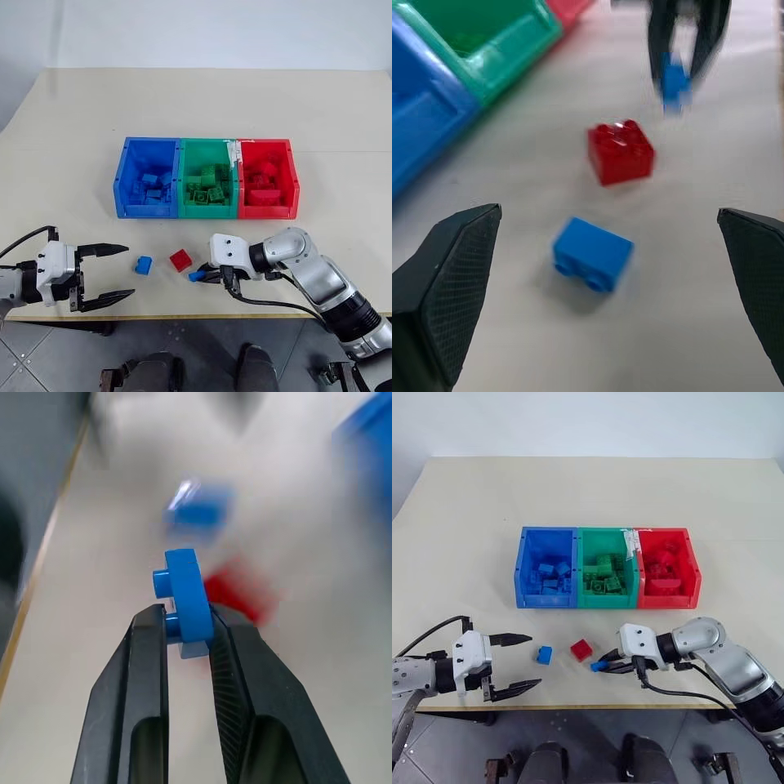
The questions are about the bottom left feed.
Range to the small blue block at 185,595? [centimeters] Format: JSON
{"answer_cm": 9.4}

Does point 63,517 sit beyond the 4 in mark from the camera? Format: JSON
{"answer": true}

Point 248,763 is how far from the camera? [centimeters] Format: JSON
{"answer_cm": 6.7}

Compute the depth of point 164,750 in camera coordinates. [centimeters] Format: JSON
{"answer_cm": 6.3}

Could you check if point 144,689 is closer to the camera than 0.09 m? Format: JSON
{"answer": true}

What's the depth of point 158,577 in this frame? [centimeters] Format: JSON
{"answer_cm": 9.8}

